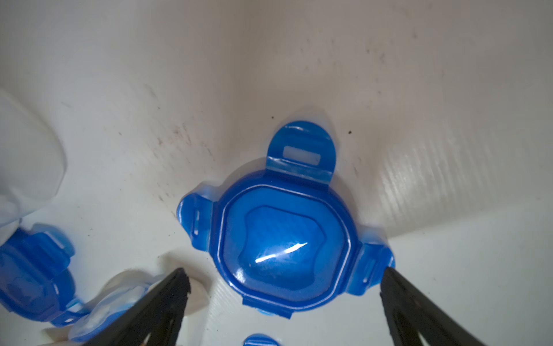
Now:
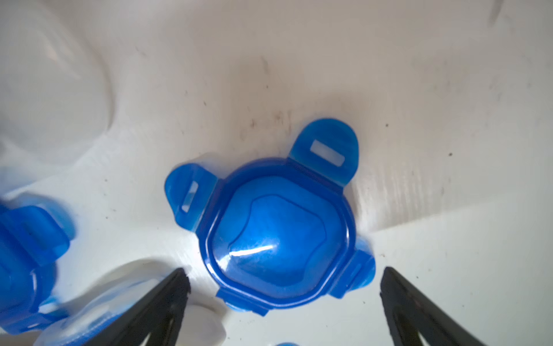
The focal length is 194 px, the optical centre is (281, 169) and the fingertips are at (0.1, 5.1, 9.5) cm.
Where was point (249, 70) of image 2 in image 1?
[142, 97]
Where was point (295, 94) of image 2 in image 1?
[183, 108]
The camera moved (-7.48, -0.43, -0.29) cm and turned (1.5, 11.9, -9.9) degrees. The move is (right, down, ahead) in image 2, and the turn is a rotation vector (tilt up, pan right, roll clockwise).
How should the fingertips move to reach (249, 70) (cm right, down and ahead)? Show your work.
Match in image 1: (142, 97)
Lens distortion: small
With the camera's turn undone = (142, 97) rotated by (-1.5, -11.9, 9.9) degrees = (90, 59)
Shift in x = 90 - 249 = -159 px
Pixels from centre = 90 - 281 = -191 px
Depth = (focal length · move right - pixels from centre · move ahead) / shift = (194 · (-7.48) - (-191) · (-0.29)) / (-159) = (-1451.12 - 55.39) / (-159) = -1506.51 / (-159) = 9.5 cm
Right of the camera ≈ -1.5 cm
Down from the camera ≈ -4.5 cm
Offset = (right, down, depth) - fingertips = (-1.5, -4.5, 9.5) - (0.1, 5.1, 9.5) = (-1.6, -9.6, 0.0) cm
Between the fingers? no
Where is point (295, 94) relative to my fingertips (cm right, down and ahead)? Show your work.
Match in image 1: (183, 108)
Lens distortion: small
With the camera's turn undone = (183, 108) rotated by (-1.5, -11.9, 9.9) degrees = (141, 84)
Shift in x = 141 - 295 = -154 px
Pixels from centre = 141 - 281 = -140 px
Depth = (focal length · move right - pixels from centre · move ahead) / shift = (194 · (-7.48) - (-140) · (-0.29)) / (-154) = (-1451.12 - 40.6) / (-154) = -1491.72 / (-154) = 9.7 cm
Right of the camera ≈ 0.7 cm
Down from the camera ≈ -3.5 cm
Offset = (right, down, depth) - fingertips = (0.7, -3.5, 9.7) - (0.1, 5.1, 9.5) = (0.6, -8.6, 0.2) cm
Between the fingers? no
